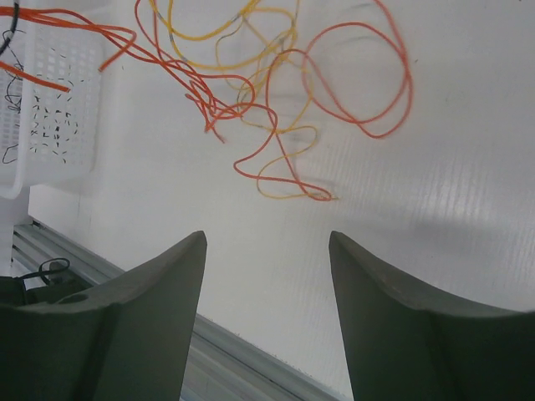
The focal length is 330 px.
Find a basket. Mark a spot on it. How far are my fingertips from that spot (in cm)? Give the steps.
Where the fingertips would meet: pixel (262, 239), depth ≈ 14.9 cm
Basket: pixel (48, 124), depth ≈ 41.4 cm
Forward = object depth − fingertip depth = 41.4 − 14.9 = 26.5 cm
Right of the fingertips ≈ -27.6 cm
Down from the fingertips ≈ -11.5 cm
Distance = √(forward² + right² + down²) = √(26.5² + (-27.6)² + (-11.5)²) = 40.0 cm
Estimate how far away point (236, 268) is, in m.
0.327
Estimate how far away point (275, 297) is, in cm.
30.0
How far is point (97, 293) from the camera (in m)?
0.079
